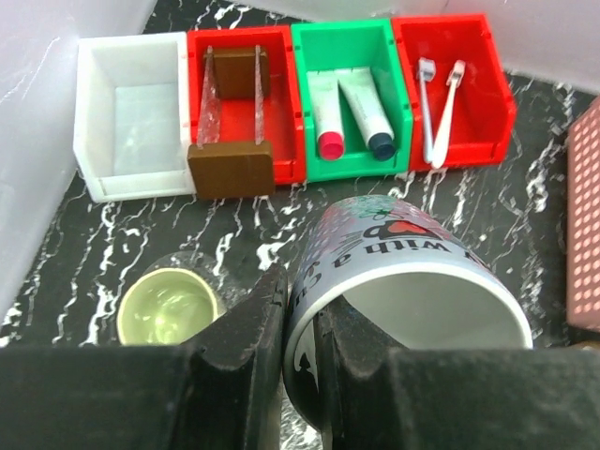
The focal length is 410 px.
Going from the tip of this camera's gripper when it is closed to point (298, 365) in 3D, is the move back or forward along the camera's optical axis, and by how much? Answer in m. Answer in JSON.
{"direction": "back", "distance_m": 0.039}

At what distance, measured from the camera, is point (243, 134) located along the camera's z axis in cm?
51.5

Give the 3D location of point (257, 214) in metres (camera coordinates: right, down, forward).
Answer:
(-0.051, -0.013, 0.487)

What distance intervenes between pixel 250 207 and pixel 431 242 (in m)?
0.388

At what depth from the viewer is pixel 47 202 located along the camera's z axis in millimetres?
477

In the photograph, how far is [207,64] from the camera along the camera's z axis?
458 millimetres

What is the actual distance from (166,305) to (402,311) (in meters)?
0.335

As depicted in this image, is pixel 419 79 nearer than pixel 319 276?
No

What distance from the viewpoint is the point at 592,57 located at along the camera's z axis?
0.527 m

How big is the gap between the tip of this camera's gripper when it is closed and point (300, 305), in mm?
41

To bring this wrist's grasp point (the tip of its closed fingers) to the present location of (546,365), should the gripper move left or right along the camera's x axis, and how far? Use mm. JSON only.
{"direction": "right", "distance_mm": 20}

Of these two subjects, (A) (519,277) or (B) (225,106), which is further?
(B) (225,106)

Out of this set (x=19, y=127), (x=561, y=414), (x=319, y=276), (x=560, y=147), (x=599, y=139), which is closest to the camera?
(x=561, y=414)

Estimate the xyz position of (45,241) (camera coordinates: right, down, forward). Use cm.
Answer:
(-29.5, 1.9, 47.0)

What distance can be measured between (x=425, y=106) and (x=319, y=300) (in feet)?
1.472

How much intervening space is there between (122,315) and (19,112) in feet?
0.768

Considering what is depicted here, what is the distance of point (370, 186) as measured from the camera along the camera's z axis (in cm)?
50.2

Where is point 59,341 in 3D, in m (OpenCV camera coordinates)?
(-0.260, 0.126, 0.437)

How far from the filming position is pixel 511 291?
0.467m

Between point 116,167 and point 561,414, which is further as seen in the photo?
point 116,167

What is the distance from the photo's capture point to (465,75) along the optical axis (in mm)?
530

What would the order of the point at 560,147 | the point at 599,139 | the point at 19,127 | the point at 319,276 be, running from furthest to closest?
the point at 560,147 > the point at 599,139 > the point at 19,127 > the point at 319,276

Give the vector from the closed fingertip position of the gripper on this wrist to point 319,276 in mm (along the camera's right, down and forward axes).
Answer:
(5, -5, -38)

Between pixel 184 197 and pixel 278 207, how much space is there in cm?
11.5

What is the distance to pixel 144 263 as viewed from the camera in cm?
46.5

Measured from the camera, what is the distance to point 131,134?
1.676 feet

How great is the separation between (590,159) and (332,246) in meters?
0.483
